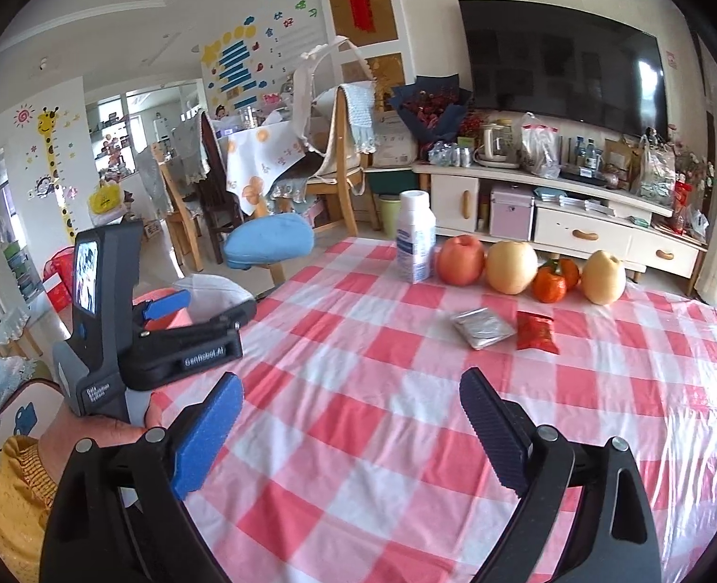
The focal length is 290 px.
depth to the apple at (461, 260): 39 cm
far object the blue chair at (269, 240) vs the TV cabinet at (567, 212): the TV cabinet
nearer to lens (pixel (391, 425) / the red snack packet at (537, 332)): pixel (391, 425)
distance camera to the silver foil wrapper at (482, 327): 32 cm
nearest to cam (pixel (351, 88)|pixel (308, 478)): pixel (308, 478)
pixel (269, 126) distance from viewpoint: 124 cm
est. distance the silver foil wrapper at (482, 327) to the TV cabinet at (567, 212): 121 cm
